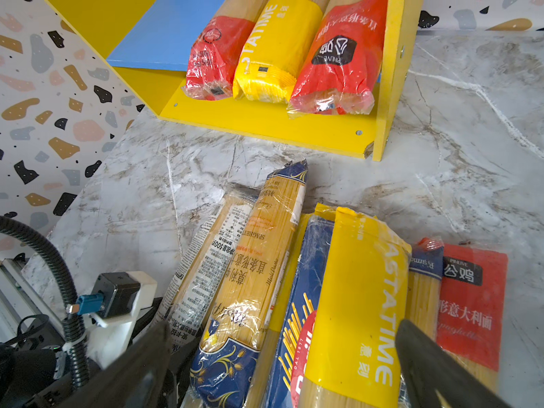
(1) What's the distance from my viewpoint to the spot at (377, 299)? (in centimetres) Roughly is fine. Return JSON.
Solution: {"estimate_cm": 21}
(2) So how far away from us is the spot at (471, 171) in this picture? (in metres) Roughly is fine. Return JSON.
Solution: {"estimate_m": 0.29}
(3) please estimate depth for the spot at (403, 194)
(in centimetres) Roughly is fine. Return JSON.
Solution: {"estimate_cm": 31}
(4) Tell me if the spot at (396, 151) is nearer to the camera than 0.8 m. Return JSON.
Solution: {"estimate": true}
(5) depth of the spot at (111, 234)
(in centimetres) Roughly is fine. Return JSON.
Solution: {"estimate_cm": 46}
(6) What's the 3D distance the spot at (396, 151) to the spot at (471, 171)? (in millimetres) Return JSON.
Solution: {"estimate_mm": 97}
